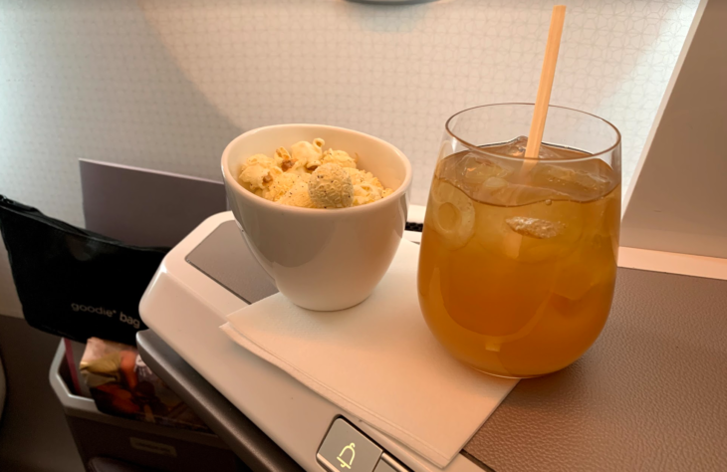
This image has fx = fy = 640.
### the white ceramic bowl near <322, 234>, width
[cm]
Looks like 9.0 cm.

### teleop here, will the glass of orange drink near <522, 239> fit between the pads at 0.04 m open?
no

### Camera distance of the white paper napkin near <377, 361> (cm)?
Around 28.6 cm.

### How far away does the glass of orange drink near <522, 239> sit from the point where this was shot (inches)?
Its depth is about 9.4 in.

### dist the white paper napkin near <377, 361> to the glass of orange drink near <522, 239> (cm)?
Looks like 9.0 cm.

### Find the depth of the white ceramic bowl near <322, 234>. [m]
I'd estimate 0.274 m.

